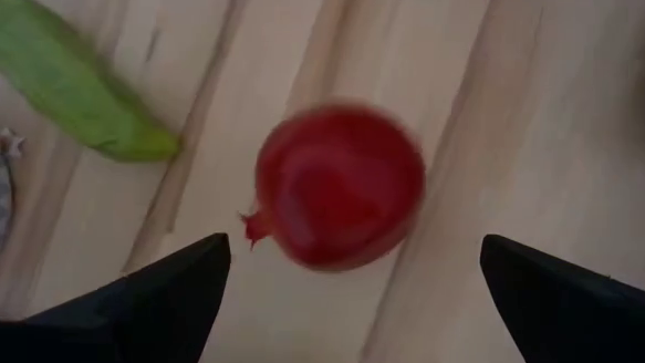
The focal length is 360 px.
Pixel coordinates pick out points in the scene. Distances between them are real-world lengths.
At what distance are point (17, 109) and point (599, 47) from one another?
0.349 meters

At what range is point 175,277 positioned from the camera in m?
0.076

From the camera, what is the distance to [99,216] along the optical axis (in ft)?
0.718

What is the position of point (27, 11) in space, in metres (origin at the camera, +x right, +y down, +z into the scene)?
(-0.153, -0.088, 0.189)

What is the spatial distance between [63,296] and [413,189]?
22.1 cm

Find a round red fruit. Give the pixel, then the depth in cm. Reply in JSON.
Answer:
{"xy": [339, 186], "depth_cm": 13.6}

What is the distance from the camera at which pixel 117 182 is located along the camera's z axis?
0.717 feet

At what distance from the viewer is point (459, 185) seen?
0.683ft

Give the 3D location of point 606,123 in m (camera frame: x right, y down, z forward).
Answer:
(0.166, -0.034, 0.204)

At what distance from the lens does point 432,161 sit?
0.209 meters

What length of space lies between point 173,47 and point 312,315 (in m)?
0.181

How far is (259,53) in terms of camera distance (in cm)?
21.5

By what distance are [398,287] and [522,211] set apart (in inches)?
3.35

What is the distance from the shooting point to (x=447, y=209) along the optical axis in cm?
20.8

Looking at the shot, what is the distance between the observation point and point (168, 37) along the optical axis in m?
0.218

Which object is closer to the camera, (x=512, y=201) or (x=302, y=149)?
(x=302, y=149)

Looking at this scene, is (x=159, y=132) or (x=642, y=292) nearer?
(x=642, y=292)

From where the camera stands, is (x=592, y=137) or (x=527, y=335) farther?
(x=592, y=137)
